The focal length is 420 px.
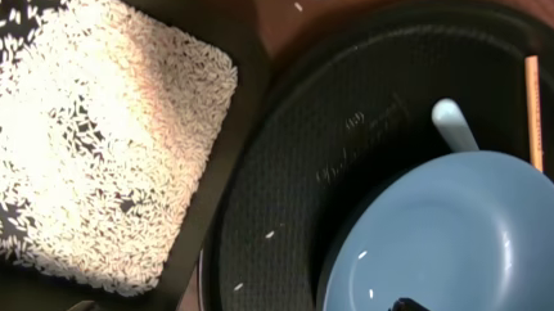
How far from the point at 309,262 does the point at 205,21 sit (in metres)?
0.175

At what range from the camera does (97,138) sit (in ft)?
0.790

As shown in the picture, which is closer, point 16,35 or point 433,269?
point 16,35

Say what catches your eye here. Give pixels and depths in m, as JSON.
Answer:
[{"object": "bowl", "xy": [450, 278], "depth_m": 0.332}]

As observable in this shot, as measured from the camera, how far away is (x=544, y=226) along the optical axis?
12.32 inches

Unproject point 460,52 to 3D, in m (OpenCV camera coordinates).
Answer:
(0.132, -0.074, 0.314)

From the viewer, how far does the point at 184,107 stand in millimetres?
255

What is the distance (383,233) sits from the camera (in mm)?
309

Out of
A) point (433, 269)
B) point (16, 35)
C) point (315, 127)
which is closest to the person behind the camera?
point (16, 35)

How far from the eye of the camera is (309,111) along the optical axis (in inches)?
11.09

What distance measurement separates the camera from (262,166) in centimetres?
27.5

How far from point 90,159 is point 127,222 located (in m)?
0.044

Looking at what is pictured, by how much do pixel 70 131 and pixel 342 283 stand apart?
209 mm

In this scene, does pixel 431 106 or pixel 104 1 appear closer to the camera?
pixel 104 1

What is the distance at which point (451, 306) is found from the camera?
0.336 m

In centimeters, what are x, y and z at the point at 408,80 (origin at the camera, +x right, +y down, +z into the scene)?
(9.1, -5.2, 30.2)

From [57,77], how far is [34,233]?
0.301 feet

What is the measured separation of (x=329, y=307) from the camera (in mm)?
288
